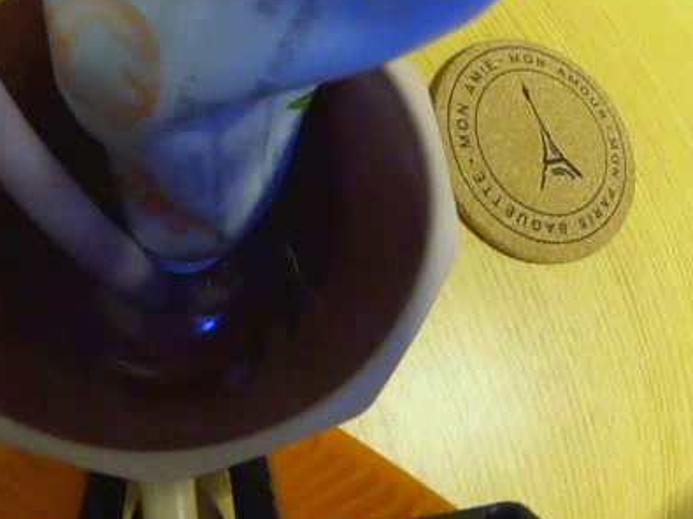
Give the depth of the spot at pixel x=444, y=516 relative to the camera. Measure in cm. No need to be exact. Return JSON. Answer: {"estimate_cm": 9}
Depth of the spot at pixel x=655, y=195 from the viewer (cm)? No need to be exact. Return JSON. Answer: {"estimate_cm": 23}
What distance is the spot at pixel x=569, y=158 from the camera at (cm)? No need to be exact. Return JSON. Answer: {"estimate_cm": 21}
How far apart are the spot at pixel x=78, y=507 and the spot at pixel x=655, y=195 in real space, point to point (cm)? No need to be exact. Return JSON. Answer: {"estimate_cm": 25}
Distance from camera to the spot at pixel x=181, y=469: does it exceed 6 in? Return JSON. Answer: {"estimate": false}
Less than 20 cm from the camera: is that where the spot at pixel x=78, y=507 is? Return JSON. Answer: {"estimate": true}
